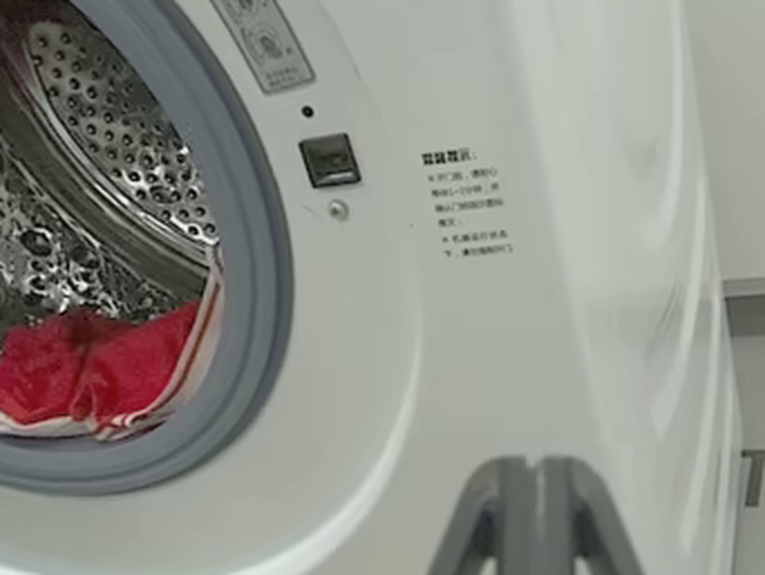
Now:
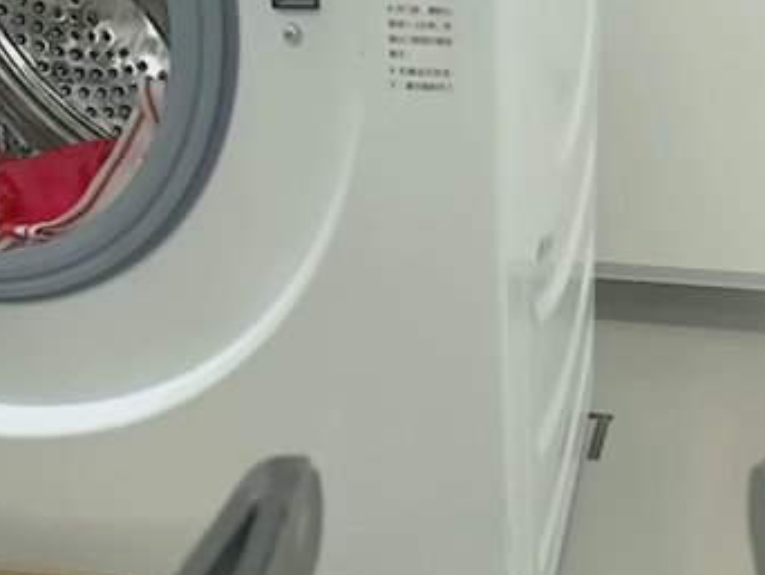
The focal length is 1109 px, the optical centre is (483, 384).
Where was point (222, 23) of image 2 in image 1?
[265, 207]
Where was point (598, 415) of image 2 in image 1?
[751, 452]
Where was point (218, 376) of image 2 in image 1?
[330, 547]
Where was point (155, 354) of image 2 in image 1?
[266, 527]
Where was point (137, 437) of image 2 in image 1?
out of view
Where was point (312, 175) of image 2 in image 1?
[386, 345]
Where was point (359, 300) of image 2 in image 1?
[457, 462]
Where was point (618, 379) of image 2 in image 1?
out of view
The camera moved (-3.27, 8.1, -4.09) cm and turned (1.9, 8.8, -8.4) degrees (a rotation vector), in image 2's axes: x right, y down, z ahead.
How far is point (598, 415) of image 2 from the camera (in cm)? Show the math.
Match in image 1: (751, 452)
Lens distortion: small
Corrected for the turn = (751, 452) rotated by (-1.9, -8.8, 8.4) degrees = (562, 512)
Shift in y = 512 - 415 = 97 px
Pixels from centre = 512 - 384 = 128 px
Depth = (focal length * move down - pixels from centre * move ahead) / shift = (1109 * 8.1 - 128 * (-4.09)) / 97 = (8982.9 - (-523.52)) / 97 = 9506.42 / 97 = 98.0 cm
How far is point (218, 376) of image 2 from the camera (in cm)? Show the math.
Match in image 1: (330, 547)
Lens distortion: small
Corrected for the turn = (330, 547) rotated by (-1.9, -8.8, 8.4) degrees = (124, 553)
Shift in y = 553 - 376 = 177 px
Pixels from centre = 553 - 384 = 169 px
Depth = (focal length * move down - pixels from centre * move ahead) / shift = (1109 * 8.1 - 169 * (-4.09)) / 177 = (8982.9 - (-691.21)) / 177 = 9674.11 / 177 = 54.7 cm
